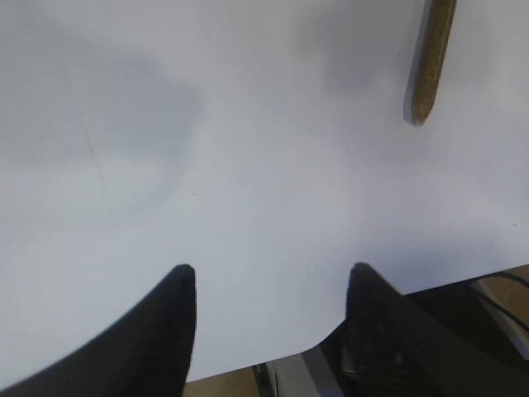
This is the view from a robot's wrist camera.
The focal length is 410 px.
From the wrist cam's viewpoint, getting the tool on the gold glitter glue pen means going up.
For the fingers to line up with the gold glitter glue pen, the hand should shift 105 millimeters to the right.
